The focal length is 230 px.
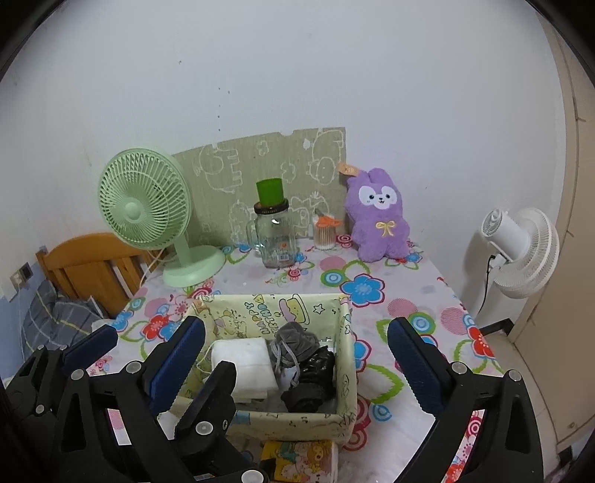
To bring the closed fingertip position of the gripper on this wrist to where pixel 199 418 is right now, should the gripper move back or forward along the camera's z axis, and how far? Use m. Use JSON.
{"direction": "back", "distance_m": 0.062}

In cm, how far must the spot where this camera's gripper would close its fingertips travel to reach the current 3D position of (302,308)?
14.1

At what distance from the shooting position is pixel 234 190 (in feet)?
1.82

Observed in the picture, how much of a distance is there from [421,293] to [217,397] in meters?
0.39

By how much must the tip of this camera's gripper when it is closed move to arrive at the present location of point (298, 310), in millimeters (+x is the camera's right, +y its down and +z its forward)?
(2, 30, 140)

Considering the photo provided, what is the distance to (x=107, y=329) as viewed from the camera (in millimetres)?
118

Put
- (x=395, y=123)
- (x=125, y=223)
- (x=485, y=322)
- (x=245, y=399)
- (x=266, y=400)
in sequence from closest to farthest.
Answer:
1. (x=245, y=399)
2. (x=266, y=400)
3. (x=125, y=223)
4. (x=395, y=123)
5. (x=485, y=322)

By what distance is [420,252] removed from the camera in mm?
483

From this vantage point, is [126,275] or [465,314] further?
[126,275]

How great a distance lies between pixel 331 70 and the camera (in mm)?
399

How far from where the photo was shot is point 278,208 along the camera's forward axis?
0.43 metres

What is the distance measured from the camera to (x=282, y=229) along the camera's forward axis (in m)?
0.46

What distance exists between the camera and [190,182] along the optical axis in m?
0.54

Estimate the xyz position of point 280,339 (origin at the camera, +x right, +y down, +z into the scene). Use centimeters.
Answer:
(-1.9, 10.3, 26.3)

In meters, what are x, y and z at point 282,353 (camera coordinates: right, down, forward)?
(-0.016, 0.117, 0.255)

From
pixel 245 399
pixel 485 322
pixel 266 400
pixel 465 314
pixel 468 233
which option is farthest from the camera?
pixel 485 322

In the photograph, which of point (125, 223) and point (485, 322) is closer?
point (125, 223)

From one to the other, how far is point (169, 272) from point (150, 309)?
0.12m

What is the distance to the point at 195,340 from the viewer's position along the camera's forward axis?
0.312ft

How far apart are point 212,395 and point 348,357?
137mm

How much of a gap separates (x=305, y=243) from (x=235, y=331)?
329mm

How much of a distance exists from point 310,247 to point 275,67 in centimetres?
45.3

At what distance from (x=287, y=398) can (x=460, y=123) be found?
72.7 cm

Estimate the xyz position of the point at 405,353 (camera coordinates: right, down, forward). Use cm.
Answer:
(4.9, 4.4, 8.7)

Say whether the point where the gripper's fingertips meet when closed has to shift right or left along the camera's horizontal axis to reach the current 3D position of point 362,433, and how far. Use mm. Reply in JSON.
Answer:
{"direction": "right", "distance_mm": 73}

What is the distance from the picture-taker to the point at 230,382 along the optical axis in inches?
3.84

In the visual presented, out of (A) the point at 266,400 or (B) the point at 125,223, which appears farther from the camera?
(B) the point at 125,223
